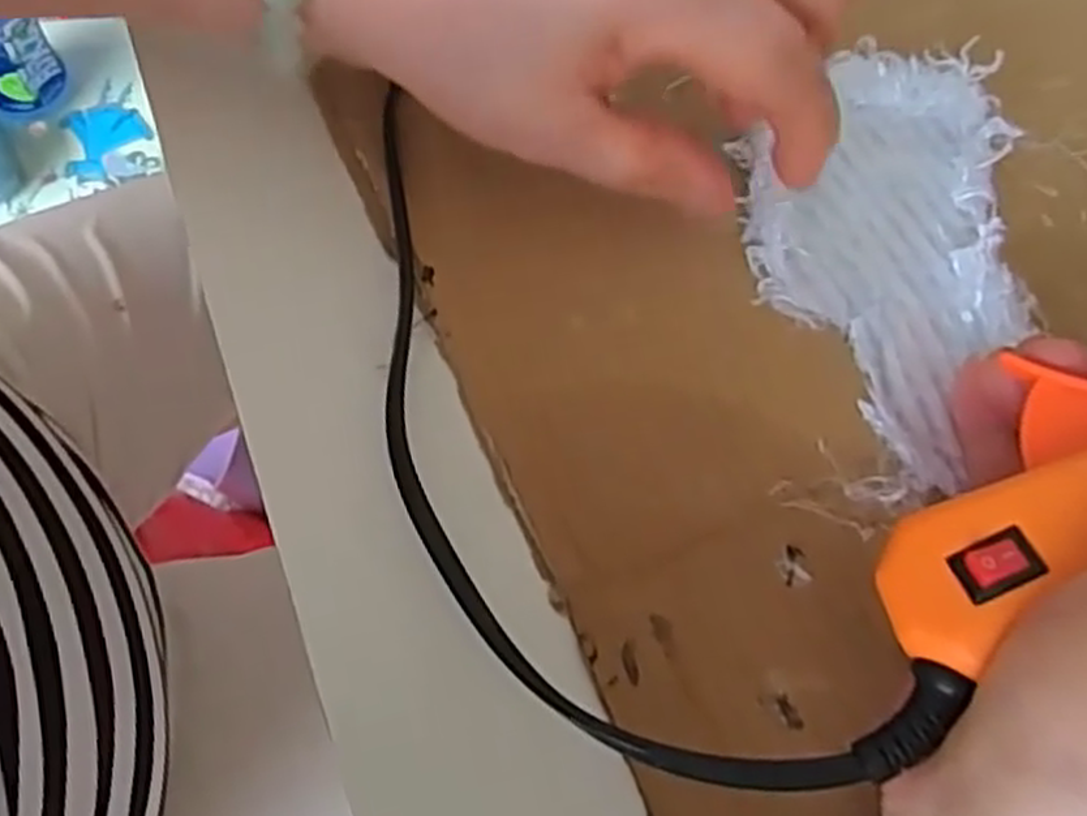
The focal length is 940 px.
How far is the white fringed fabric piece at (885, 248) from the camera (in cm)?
25.5
